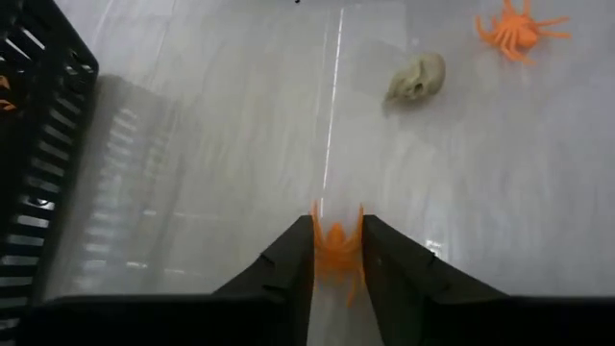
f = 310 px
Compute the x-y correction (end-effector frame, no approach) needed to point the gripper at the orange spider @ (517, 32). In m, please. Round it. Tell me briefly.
Roughly 0.07 m to the right and 0.07 m up.
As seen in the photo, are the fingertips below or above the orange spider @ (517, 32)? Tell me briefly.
The fingertips appear below the orange spider @ (517, 32) in the photo.
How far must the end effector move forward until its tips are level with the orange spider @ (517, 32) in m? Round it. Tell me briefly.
About 0.04 m.
